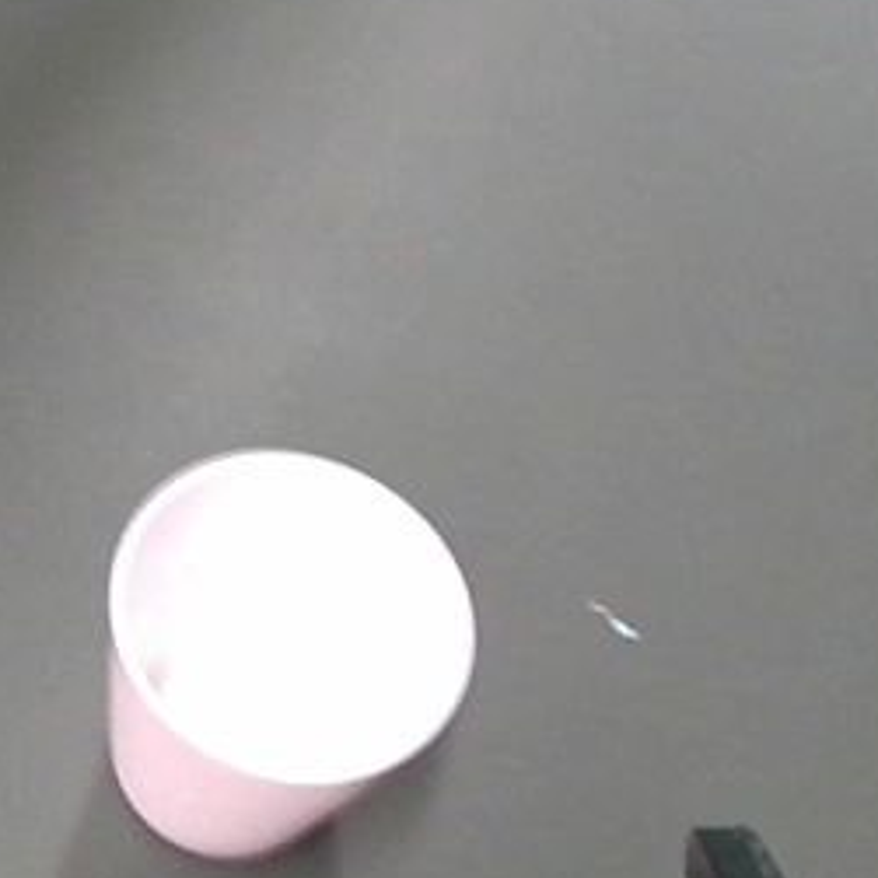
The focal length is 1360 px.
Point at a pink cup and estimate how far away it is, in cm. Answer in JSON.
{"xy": [288, 613], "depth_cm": 31.6}
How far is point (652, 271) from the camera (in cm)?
50.1
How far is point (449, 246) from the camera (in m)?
0.476
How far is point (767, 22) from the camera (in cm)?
62.3
